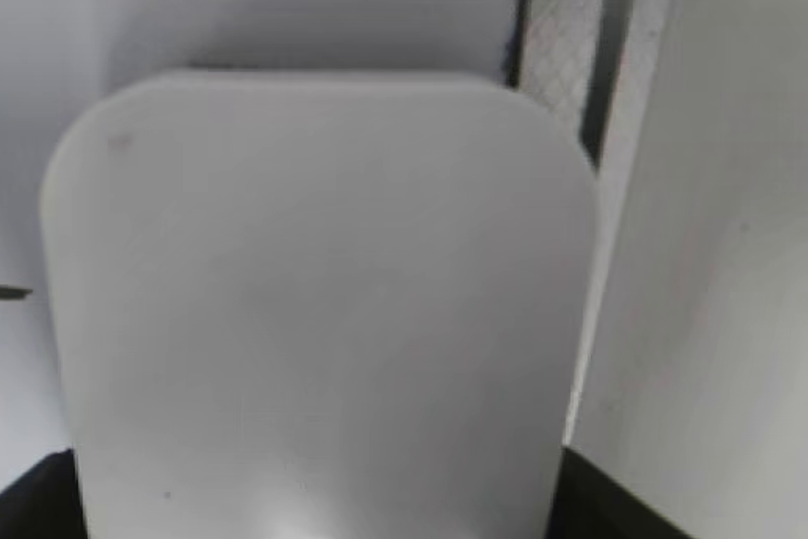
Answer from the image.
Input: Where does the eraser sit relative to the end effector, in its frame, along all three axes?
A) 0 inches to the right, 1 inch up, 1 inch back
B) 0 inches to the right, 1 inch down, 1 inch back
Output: A
